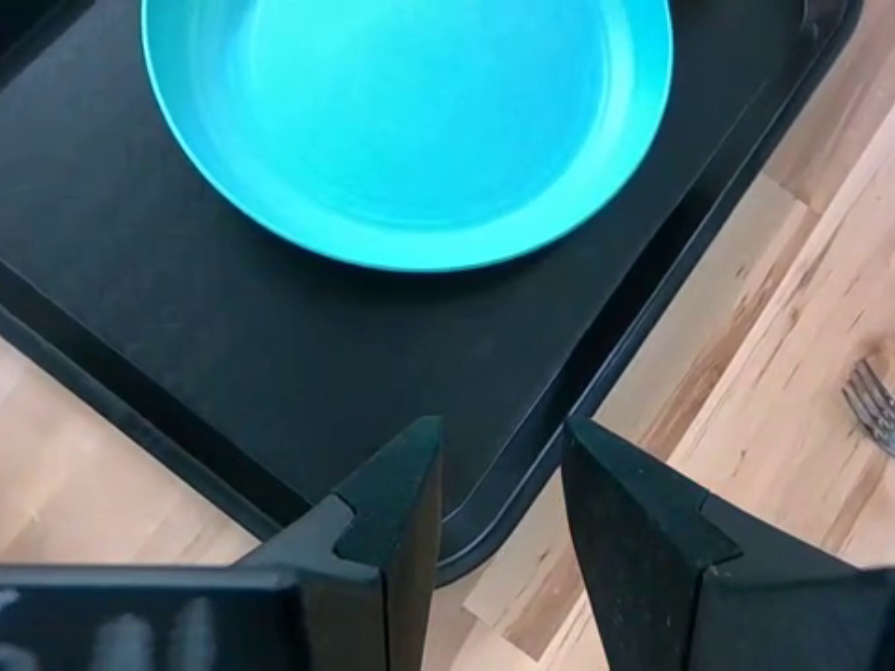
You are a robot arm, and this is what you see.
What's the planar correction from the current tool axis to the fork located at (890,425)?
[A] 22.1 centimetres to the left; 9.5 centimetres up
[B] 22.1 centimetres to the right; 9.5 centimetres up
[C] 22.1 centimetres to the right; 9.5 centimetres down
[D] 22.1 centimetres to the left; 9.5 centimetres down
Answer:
[C] 22.1 centimetres to the right; 9.5 centimetres down
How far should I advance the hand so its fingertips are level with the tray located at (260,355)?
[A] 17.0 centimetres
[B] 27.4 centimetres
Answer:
[A] 17.0 centimetres
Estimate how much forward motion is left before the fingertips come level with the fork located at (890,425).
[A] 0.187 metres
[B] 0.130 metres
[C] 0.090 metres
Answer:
[A] 0.187 metres
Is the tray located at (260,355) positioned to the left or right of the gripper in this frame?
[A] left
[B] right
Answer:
[A] left
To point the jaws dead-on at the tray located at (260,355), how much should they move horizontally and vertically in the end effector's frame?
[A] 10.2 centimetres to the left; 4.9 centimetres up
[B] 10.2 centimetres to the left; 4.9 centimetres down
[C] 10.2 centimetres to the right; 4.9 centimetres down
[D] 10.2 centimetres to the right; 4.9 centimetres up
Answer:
[B] 10.2 centimetres to the left; 4.9 centimetres down
